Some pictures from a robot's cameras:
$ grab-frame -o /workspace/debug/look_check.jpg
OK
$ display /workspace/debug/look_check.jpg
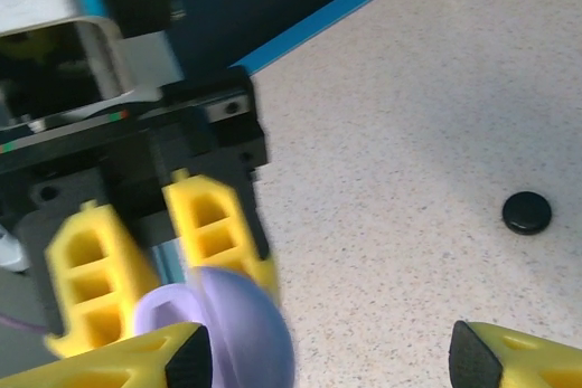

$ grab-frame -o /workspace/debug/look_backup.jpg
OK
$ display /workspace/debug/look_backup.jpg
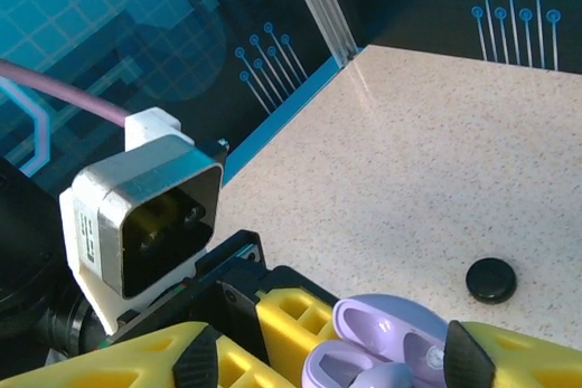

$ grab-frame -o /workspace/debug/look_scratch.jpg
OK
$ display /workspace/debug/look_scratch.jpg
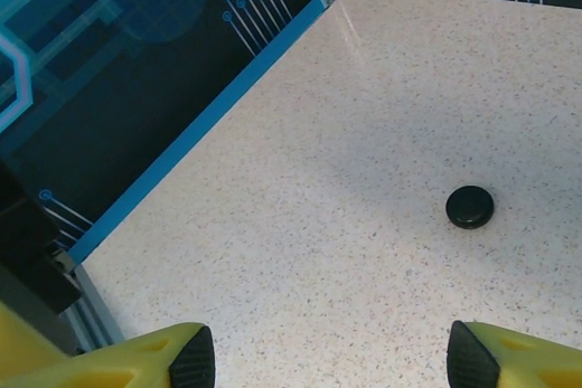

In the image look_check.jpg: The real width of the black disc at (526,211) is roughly 1.9 inches.
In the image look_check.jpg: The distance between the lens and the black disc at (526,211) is 17.8 inches.
